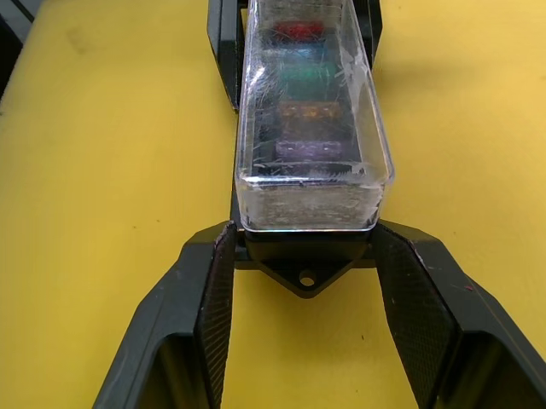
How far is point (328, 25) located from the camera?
118mm

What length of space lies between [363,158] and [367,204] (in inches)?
0.47

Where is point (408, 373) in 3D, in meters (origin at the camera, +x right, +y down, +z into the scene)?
(0.030, 0.038, 0.074)

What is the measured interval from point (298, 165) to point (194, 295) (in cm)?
4.2

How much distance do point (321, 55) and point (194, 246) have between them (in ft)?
0.250

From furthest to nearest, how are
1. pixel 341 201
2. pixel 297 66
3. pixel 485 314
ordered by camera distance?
pixel 297 66 > pixel 341 201 > pixel 485 314

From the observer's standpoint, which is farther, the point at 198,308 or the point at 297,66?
the point at 297,66

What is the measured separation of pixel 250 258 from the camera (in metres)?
0.103

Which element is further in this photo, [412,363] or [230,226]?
[230,226]

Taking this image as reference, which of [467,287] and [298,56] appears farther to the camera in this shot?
[298,56]

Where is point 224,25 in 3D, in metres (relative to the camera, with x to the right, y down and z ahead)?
(-0.023, -0.082, 0.151)

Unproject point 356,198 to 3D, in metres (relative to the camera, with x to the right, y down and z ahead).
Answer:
(0.021, -0.002, 0.085)

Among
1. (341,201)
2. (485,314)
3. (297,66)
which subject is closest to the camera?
(485,314)

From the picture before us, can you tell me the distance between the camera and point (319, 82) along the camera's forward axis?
0.345ft

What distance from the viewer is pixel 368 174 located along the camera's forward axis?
8.3 centimetres

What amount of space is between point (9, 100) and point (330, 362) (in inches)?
8.34

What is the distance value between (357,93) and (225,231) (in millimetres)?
58

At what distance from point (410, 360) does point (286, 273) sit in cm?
4.1

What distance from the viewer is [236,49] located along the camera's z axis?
14.9cm

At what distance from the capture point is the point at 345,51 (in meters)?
0.111

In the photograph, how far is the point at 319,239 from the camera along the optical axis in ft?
0.307

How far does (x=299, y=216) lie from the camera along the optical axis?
0.297 ft

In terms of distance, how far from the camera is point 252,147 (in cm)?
9.0
